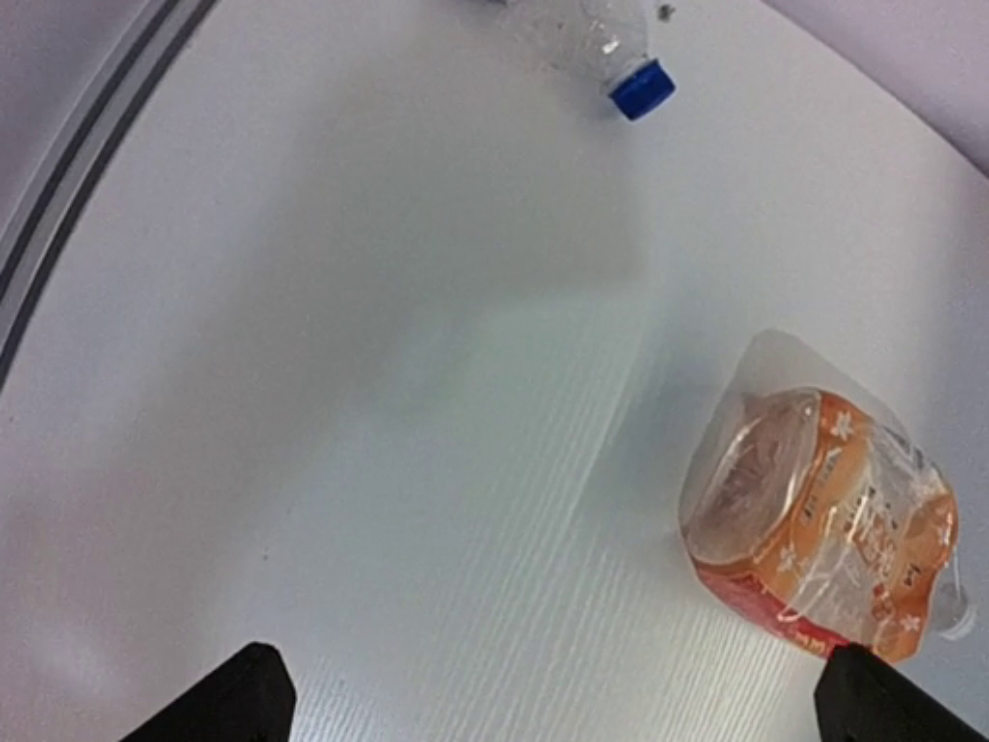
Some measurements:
Q1. Right or left: which way would the blue cap at pixel (648, 85) need to move to be horizontally centred in the frame?
A1. Left.

Q2. With fingertips that can travel 10cm in a straight line, would the gripper manage to reach the bottle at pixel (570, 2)? Reply YES or NO.
A2. NO.

